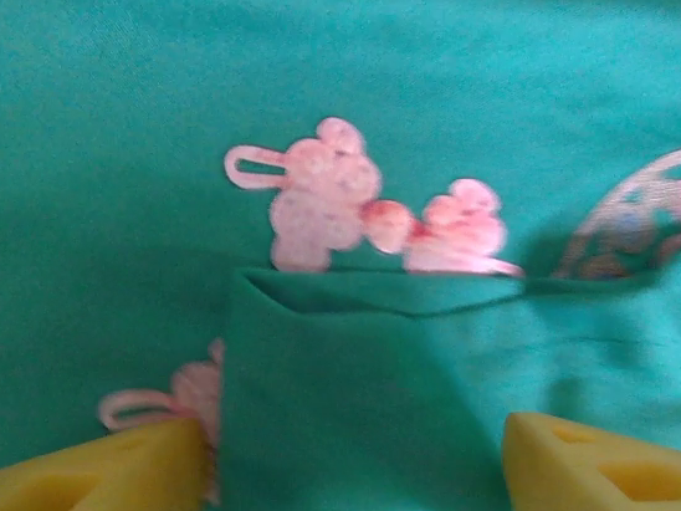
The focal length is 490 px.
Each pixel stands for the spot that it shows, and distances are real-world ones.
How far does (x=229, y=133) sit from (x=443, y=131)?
0.045 meters

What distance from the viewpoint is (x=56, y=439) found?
0.083 m

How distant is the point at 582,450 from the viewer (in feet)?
0.239

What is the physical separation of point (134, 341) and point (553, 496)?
0.073 meters

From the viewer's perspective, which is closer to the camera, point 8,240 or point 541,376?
point 8,240

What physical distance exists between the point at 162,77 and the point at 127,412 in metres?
0.060

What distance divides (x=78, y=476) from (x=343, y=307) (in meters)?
0.052

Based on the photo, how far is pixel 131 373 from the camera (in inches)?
3.38

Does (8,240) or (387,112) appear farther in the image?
(387,112)

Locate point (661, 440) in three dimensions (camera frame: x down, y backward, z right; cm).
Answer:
(3.9, -10.0, 6.7)

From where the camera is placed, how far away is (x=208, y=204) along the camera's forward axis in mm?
89

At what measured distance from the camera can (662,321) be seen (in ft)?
0.342

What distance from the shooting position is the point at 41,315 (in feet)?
0.267

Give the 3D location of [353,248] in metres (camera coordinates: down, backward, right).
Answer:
(-0.002, -0.098, 0.003)

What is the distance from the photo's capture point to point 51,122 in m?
0.082

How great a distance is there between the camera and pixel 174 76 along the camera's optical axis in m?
0.087

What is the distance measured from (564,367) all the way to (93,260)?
0.316 feet

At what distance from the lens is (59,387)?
8.3 cm

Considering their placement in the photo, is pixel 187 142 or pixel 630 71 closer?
pixel 187 142

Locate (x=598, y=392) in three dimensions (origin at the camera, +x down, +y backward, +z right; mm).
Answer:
(29, -103, 55)

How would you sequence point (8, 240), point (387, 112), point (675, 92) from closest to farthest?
point (8, 240) → point (387, 112) → point (675, 92)

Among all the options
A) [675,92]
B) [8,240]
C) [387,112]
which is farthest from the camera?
[675,92]

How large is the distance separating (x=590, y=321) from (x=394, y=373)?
46 mm
